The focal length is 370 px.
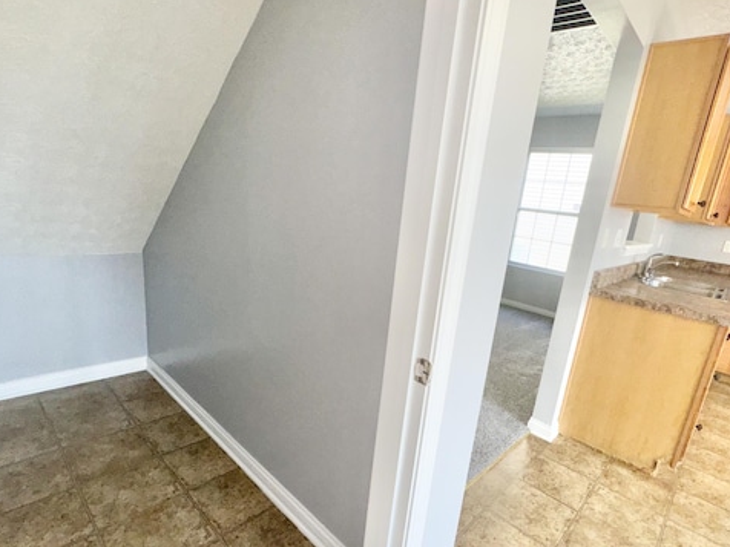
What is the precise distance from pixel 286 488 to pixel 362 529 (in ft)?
1.53

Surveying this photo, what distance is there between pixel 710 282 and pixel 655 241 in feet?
2.07

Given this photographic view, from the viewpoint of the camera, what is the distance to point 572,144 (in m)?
4.49

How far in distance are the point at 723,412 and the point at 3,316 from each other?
4718 mm

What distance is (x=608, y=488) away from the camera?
5.68 ft

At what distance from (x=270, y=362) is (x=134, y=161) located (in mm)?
1169

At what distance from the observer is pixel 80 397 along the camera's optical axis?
7.54 feet

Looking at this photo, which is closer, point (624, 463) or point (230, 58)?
point (230, 58)

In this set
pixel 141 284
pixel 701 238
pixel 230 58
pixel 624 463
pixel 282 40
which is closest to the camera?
pixel 282 40

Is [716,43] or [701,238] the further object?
[701,238]

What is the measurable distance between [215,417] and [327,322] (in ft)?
3.80

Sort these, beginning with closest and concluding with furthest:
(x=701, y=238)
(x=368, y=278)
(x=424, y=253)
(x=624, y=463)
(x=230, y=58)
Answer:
(x=424, y=253) → (x=368, y=278) → (x=230, y=58) → (x=624, y=463) → (x=701, y=238)

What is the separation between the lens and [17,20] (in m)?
1.26

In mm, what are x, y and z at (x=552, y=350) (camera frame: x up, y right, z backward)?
(-462, 1123, -2106)

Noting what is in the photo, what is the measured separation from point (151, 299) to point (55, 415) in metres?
0.78

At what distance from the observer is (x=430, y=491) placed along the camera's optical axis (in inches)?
34.9

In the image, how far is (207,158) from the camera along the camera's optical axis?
1820 millimetres

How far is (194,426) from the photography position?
2087 millimetres

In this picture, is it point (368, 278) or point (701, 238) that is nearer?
point (368, 278)

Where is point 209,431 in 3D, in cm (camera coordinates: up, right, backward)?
(-86, -82, -202)

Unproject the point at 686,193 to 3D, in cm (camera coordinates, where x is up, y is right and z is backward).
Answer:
(36, 150, -165)

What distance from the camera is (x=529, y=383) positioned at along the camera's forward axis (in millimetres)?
2793

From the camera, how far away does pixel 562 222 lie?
465 centimetres
